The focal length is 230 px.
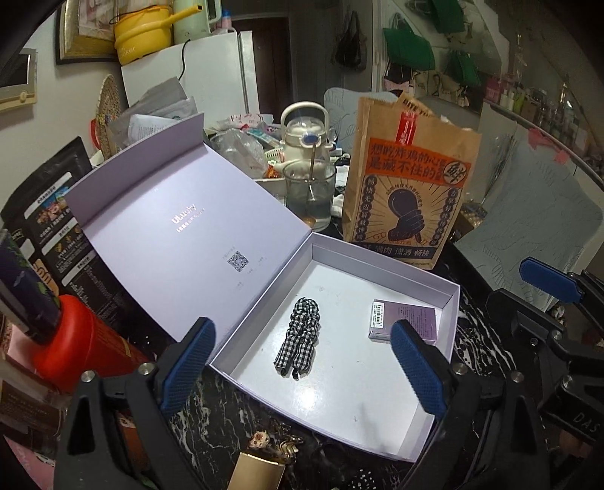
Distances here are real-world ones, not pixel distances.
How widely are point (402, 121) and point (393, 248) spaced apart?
180 mm

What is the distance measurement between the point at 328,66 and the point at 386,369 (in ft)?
9.353

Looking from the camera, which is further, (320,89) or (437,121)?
(320,89)

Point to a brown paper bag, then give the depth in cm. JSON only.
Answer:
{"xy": [408, 192], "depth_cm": 25.6}

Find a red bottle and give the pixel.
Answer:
(76, 347)

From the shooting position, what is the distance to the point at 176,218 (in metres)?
0.243

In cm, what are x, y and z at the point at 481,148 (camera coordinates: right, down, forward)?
(124.8, -74.0, 111.7)

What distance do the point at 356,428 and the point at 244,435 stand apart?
0.123 m

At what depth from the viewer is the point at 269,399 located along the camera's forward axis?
0.727 ft

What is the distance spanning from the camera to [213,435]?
0.190 m

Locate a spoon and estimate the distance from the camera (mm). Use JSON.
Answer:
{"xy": [310, 196], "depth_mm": 401}

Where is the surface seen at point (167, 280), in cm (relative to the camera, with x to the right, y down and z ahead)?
(-14.0, 2.7, 21.3)

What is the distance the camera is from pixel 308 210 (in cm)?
40.8

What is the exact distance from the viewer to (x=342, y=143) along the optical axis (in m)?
0.707

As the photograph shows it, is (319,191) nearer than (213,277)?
No

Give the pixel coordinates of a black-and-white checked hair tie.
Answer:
(300, 336)

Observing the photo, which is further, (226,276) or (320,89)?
(320,89)

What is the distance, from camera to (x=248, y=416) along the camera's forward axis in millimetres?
209

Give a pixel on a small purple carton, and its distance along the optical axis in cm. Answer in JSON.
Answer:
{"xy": [394, 311], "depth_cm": 27.4}

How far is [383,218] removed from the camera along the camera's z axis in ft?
0.938

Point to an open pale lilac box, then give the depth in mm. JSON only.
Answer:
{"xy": [381, 260], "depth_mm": 295}

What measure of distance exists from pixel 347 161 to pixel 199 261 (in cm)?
48.2

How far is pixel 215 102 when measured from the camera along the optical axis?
0.696 meters
